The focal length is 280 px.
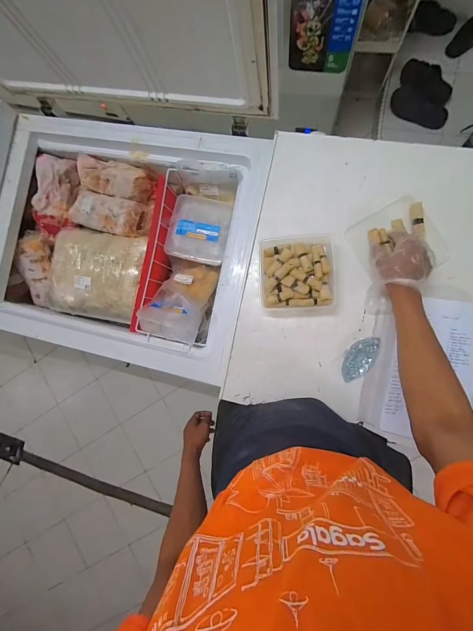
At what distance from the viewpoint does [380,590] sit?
19.9cm

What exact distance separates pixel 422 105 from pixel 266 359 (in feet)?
4.961

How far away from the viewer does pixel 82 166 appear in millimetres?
873

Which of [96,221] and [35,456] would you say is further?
[35,456]

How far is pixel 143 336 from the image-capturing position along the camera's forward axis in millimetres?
826

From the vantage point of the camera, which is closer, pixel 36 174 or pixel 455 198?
pixel 455 198

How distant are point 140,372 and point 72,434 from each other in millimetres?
580

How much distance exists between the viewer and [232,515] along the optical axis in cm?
29.8

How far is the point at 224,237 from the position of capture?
864 millimetres

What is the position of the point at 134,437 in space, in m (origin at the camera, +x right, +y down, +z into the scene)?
(-0.650, 0.780, 1.764)

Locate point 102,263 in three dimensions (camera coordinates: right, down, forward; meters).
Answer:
(-0.424, -0.164, 0.878)

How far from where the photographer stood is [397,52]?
123.4 cm

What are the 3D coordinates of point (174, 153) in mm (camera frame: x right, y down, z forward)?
(-182, -475, 812)

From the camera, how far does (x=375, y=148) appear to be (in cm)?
62.6

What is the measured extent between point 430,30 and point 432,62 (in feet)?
0.384

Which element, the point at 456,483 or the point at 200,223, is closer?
the point at 456,483

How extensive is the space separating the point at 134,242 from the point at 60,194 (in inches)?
11.96

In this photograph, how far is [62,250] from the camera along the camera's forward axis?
0.911m

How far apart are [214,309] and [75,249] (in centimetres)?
51.4

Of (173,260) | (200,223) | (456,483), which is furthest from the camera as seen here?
(173,260)

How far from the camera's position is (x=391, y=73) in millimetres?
1295

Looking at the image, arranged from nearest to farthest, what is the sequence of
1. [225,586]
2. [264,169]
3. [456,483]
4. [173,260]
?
[225,586] < [456,483] < [264,169] < [173,260]

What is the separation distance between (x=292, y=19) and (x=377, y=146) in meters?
0.615
